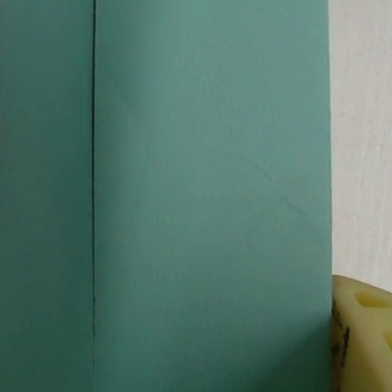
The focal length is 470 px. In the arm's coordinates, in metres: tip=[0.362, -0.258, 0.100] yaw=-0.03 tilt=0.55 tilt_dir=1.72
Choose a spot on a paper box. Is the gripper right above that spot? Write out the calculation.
Paper box: pixel (186, 142)
Spot straight below the gripper: (215, 303)
Gap right in the picture ~ -0.003 m
Gap up in the picture ~ 0.032 m
Picture right, in the arm's axes = (cos(yaw), sin(yaw)) = (cos(-0.03), sin(-0.03)) = (1.000, -0.030)
Picture up, in the arm's axes = (-sin(yaw), cos(yaw)) = (0.030, 1.000)
Move = gap right * picture right + gap up * picture up = -0.003 * (1.000, -0.030) + 0.032 * (0.030, 1.000) = (-0.002, 0.032) m
Goal = tip + move = (0.362, -0.258) + (-0.002, 0.032) = (0.360, -0.226) m
Length of the move = sqrt((-0.002)**2 + 0.032**2) = 0.032 m
Lined up (within 0.02 m)? 0.032 >= 0.02, so no
